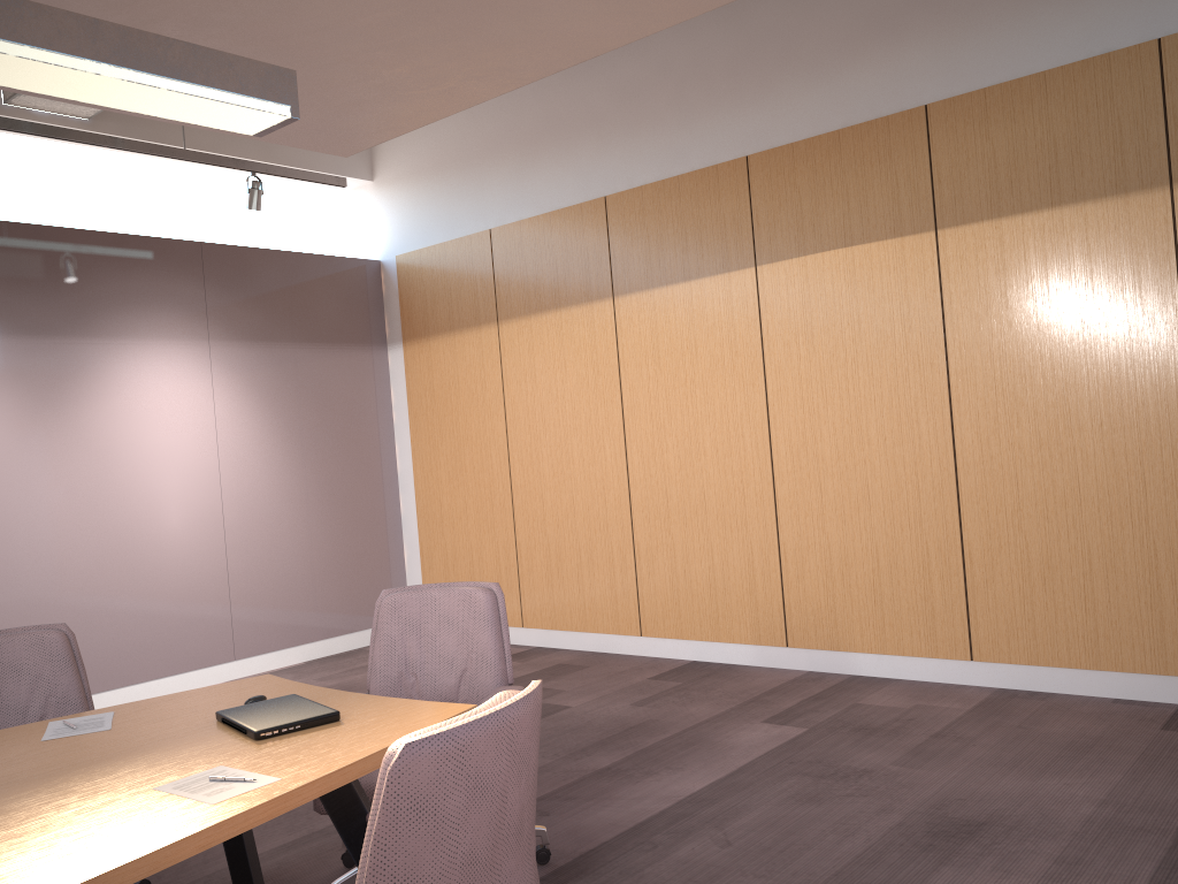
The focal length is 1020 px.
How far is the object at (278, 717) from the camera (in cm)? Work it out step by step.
Opposite edges: (216, 713), (339, 717)
Actual size ≈ 33.1 cm
Size in the image = sqrt((339 - 216)^2 + (717 - 713)^2) = 123 px
Depth = focal length * actual size / size in the image = 1020 * 33.1 / 123 = 274.5 cm
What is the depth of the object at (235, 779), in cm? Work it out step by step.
Opposite edges: (208, 778), (256, 779)
Actual size ≈ 10.3 cm
Size in the image = sqrt((256 - 208)^2 + (779 - 778)^2) = 48 px
Depth = focal length * actual size / size in the image = 1020 * 10.3 / 48 = 218.9 cm
